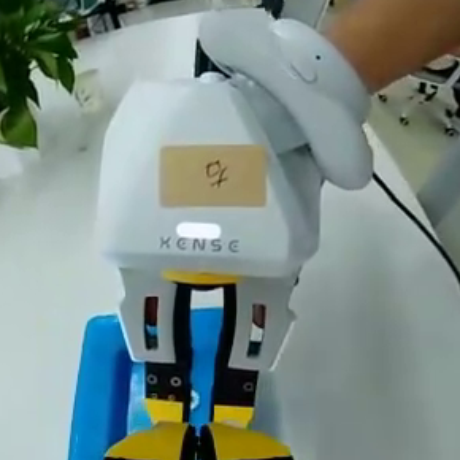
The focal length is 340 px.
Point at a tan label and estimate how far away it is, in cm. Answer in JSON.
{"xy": [218, 175], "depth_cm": 7.9}
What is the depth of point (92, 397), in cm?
23.6
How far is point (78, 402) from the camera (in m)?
0.218
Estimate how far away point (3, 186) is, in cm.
51.8
